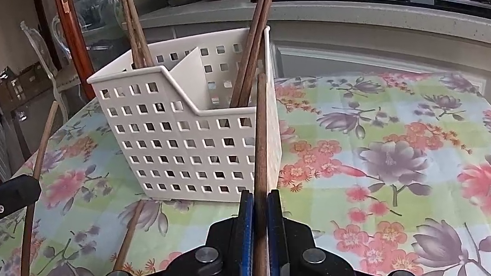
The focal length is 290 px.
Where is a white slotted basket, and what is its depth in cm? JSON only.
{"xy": [188, 147], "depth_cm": 23.7}
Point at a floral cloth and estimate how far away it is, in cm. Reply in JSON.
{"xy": [402, 170], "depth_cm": 27.4}
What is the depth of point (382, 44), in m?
0.600
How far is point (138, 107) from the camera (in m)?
0.221
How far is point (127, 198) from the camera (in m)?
0.302
